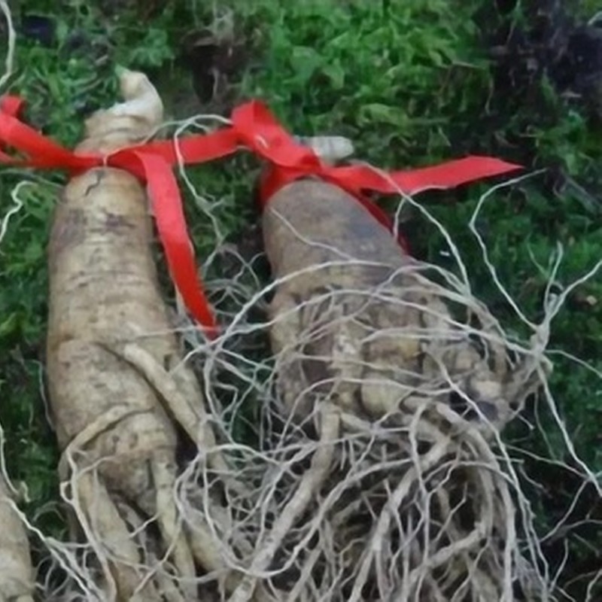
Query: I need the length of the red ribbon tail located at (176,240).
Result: approx. 4.4 centimeters
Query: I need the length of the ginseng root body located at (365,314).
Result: approx. 6.7 centimeters
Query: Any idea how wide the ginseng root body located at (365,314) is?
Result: approx. 4.1 centimeters
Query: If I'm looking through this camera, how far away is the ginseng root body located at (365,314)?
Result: approx. 49.1 centimeters
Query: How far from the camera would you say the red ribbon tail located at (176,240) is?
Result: approx. 51.0 centimeters
